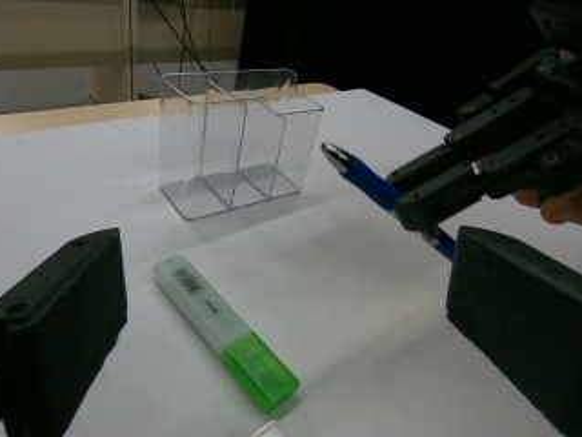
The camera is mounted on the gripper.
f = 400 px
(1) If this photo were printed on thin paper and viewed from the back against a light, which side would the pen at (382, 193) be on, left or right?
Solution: left
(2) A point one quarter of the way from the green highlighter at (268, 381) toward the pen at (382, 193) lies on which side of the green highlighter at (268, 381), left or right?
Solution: right
